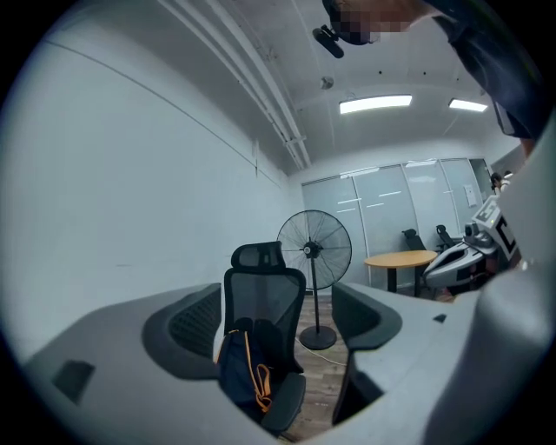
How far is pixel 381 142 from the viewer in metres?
2.046

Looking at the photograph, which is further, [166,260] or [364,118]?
[364,118]

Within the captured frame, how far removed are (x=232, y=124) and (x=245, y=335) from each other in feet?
6.115

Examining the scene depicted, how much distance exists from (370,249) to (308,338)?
1745 millimetres

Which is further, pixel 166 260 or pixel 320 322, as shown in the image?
pixel 320 322

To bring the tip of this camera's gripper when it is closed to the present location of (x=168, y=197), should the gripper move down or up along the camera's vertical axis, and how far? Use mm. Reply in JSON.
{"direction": "up", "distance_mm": 194}

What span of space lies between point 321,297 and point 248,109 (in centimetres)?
342.4

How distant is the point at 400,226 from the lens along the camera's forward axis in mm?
1834

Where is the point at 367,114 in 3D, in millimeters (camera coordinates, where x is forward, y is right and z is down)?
(2118, 1951, -2433)

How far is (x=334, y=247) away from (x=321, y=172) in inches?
74.15

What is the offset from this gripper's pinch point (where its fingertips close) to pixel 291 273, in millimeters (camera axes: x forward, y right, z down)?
(517, 48, 203)

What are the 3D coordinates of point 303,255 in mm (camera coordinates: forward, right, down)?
(1275, 233, 331)

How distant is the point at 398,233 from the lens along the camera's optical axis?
1844 millimetres

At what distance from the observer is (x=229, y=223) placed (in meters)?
1.064

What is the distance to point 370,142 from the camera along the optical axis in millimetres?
2141

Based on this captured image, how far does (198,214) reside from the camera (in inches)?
31.46

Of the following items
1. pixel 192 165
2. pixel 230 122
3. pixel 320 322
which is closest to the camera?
pixel 192 165

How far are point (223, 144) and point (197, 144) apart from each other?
1.066 feet

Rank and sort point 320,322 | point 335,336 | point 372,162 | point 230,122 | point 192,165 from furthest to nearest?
point 372,162, point 320,322, point 230,122, point 335,336, point 192,165

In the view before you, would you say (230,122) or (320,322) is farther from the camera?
(320,322)

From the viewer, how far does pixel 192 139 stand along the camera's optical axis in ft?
2.532

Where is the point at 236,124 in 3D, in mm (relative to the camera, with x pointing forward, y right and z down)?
(1310, -521, -1166)

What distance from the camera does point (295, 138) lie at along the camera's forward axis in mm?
1803

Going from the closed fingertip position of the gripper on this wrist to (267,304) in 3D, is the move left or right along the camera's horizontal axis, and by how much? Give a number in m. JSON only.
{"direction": "left", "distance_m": 0.077}

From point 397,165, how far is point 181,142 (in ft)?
10.654

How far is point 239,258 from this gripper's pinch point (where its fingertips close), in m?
0.713

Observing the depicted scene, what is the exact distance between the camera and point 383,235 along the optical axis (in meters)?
1.950
